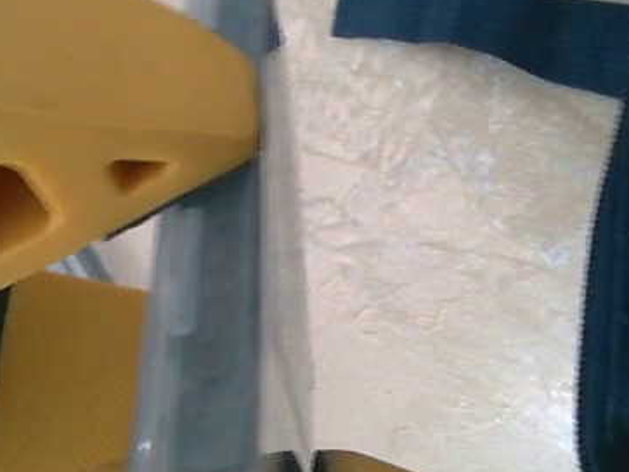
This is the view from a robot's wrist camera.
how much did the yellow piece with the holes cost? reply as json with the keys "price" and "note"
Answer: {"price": null, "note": "can't tell the price from a photo"}
Estimate depth: the surface at (472, 334).
Answer: Roughly 22.8 centimeters
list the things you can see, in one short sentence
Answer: yellow pieces, a greyish see-through-looking strip, dark blue fabric-like strips and a shiny beige surface.
Which has the larger depth value, the surface at (565, 391) or the surface at (409, 179)?
Answer: The surface at (409, 179)
Let me know the depth of the point at (482, 16).
Answer: Roughly 21.7 centimeters
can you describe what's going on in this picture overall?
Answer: it's a close-up, slightly blurry view of a shiny beige surface with a mottled, wrinkly look. dark blue fabric-like strips run along the top and right, and there are yellow pieces on the left, one of them with holes in it. a greyish, see-through-looking strip runs down between the yellow pieces and the beige area.
